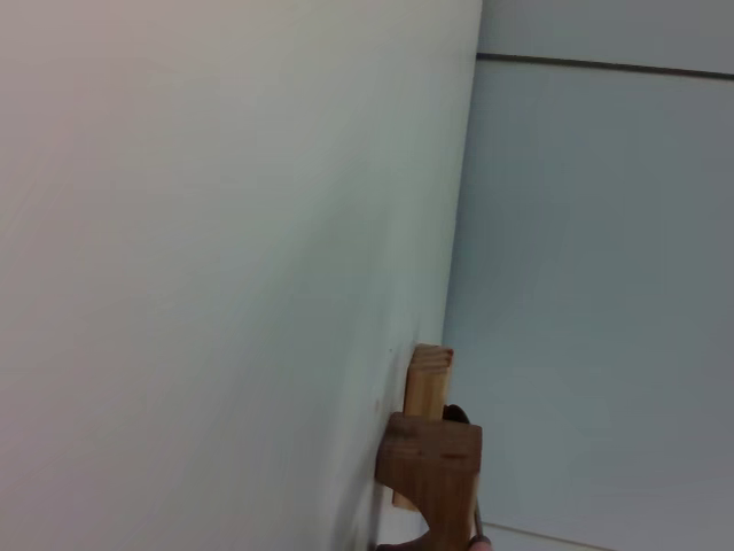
Of the surface at column 721, row 54 and the surface at column 567, row 245, is the latter farther from the camera? Answer: yes
I want to know how far the surface at column 475, row 140 is from the camera. Answer: 45.4 centimetres
What depth would a depth sensor at the camera report for the surface at column 580, row 56? Answer: 41.7 centimetres
